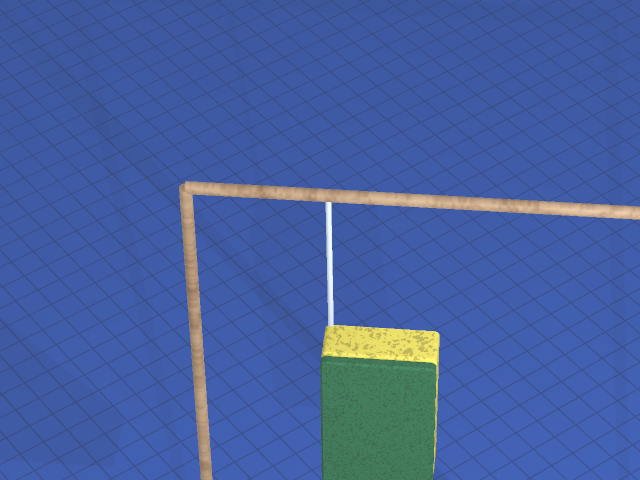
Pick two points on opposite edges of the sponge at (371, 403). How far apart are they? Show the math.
Real span: about 5.9 cm
Opposite edges: (321, 402), (436, 405)
Span in the image = sqrt((436 - 321)^2 + (405 - 402)^2) = 115 px
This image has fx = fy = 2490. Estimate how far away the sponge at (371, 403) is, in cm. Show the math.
Distance from the camera = focal length * real span / span in the image = 2490 * 5.9 / 115 = 127.7 cm
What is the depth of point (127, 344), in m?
1.649
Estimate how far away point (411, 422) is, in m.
1.273
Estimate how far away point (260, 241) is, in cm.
172.0
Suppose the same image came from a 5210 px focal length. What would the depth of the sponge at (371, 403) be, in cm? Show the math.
Distance from the camera = focal length * real span / span in the image = 5210 * 5.9 / 115 = 267.3 cm
